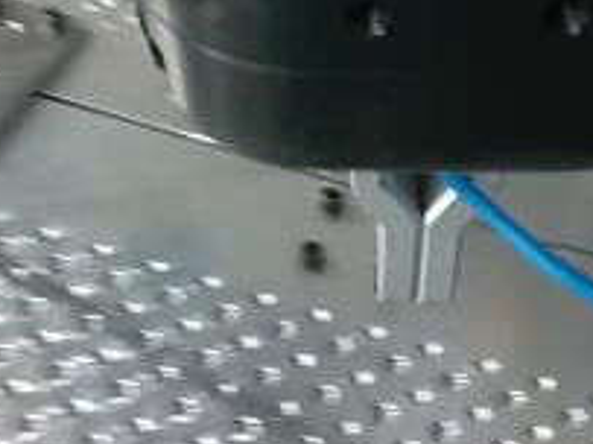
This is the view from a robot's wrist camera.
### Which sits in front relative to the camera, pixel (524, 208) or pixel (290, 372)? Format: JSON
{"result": "pixel (290, 372)"}

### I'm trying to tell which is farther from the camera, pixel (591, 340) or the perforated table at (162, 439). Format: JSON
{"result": "pixel (591, 340)"}

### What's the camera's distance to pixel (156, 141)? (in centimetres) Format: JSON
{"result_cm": 36.0}

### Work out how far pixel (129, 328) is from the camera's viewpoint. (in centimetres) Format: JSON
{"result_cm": 29.7}

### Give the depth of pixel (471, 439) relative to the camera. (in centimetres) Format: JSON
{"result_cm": 28.0}

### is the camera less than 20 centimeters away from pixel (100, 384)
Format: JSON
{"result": false}

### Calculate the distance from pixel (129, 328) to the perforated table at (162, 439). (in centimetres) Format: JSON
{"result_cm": 4.3}

